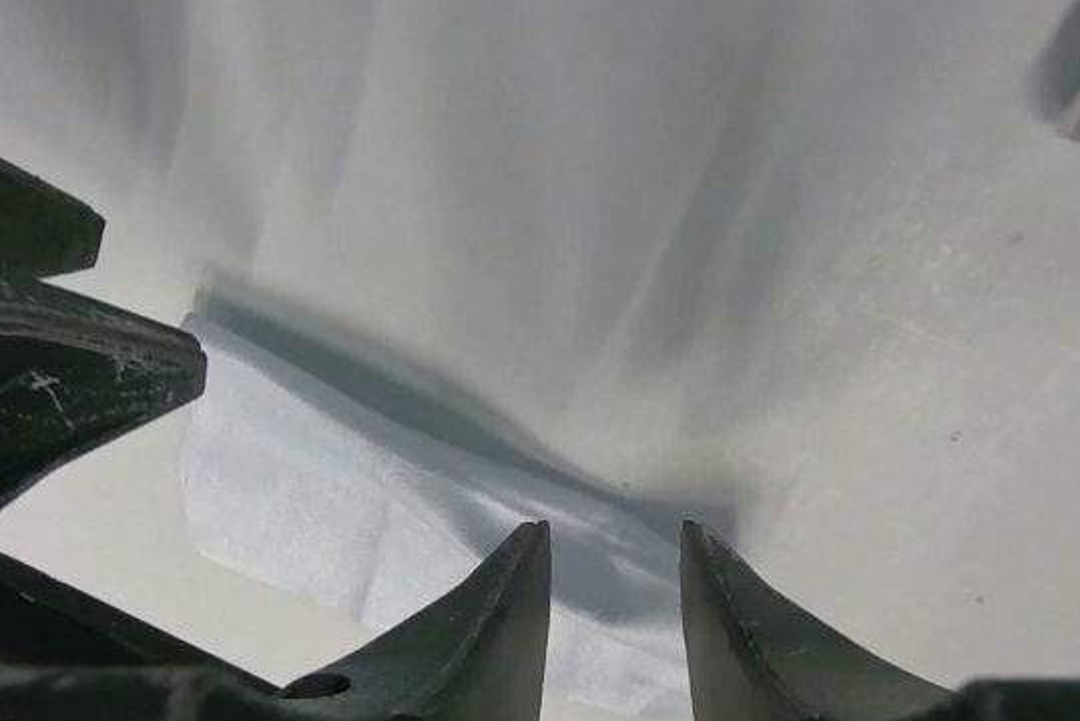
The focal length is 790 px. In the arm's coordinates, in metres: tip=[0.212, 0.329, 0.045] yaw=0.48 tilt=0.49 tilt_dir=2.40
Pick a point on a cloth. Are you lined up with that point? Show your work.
Cloth: pixel (318, 497)
Going straight down, the gripper lands at: (638, 473)
Gap right in the picture: about -0.080 m
Gap up in the picture: about -0.013 m
Picture right, in the arm's axes = (cos(yaw), sin(yaw)) = (cos(0.48), sin(0.48)) = (0.887, 0.462)
Picture up, in the arm's axes = (-sin(yaw), cos(yaw)) = (-0.462, 0.887)
Move = gap right * picture right + gap up * picture up = -0.080 * (0.887, 0.462) + (-0.013) * (-0.462, 0.887) = (-0.065, -0.048) m
Goal = tip + move = (0.212, 0.329) + (-0.065, -0.048) = (0.147, 0.281) m
Length of the move = sqrt((-0.065)^2 + (-0.048)^2) = 0.081 m
Lined up (within 0.02 m)? 0.081 >= 0.02, so no
